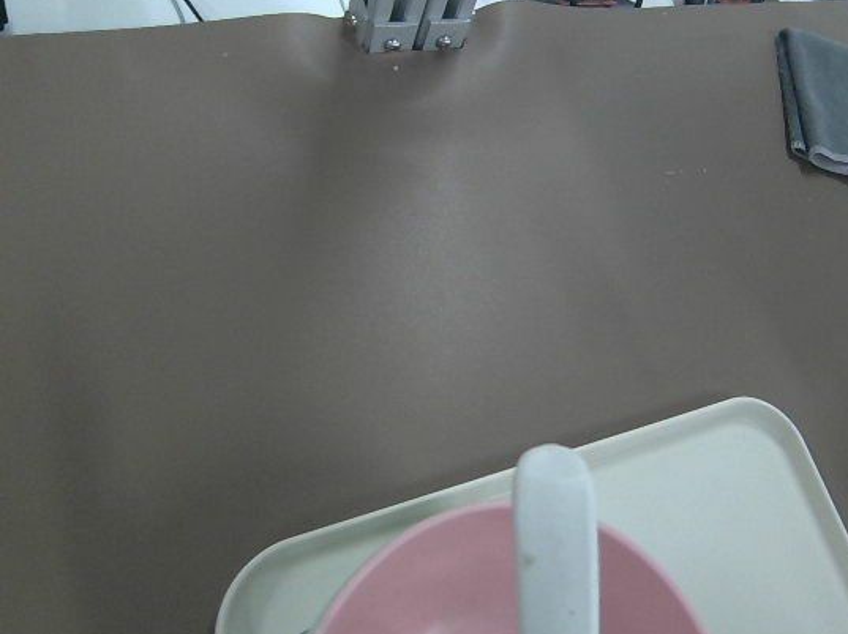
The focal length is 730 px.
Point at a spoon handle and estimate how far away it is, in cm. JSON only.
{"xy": [555, 570], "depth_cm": 13.8}
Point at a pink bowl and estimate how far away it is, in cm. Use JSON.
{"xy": [428, 626], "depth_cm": 26.5}
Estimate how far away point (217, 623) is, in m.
0.282
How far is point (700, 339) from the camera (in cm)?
42.7
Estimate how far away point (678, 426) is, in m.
0.393
